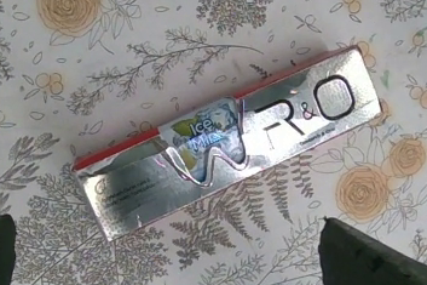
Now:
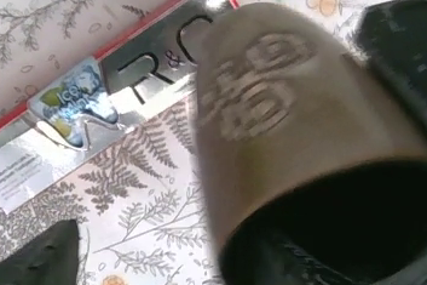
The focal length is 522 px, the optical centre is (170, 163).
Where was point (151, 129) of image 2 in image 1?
[252, 187]
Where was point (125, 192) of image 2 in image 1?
[212, 249]
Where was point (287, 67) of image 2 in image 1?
moved
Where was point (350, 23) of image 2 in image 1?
out of view
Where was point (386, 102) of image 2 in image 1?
moved
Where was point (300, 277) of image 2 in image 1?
on the gripper
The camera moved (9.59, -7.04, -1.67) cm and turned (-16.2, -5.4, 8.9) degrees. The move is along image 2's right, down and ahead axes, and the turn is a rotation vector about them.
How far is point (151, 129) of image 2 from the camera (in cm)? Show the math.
In image 1: (252, 187)
Lens distortion: small
With the camera's turn undone = (252, 187) rotated by (16.2, 5.4, -8.9) degrees = (298, 19)
Parallax in x = 298 - 151 = 147 px
Pixels from centre = 298 - 170 = 128 px
Depth = (focal length · move right - pixels from centre · move ahead) / parallax = (522 · 9.59 - 128 · (-1.67)) / 147 = (5005.98 - (-213.76)) / 147 = 5219.74 / 147 = 35.5 cm
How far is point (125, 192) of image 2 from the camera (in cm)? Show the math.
In image 1: (212, 249)
Lens distortion: small
With the camera's turn undone = (212, 249) rotated by (16.2, 5.4, -8.9) degrees = (263, 89)
Parallax in x = 263 - 125 = 138 px
Pixels from centre = 263 - 170 = 93 px
Depth = (focal length · move right - pixels from centre · move ahead) / parallax = (522 · 9.59 - 93 · (-1.67)) / 138 = (5005.98 - (-155.31)) / 138 = 5161.29 / 138 = 37.4 cm
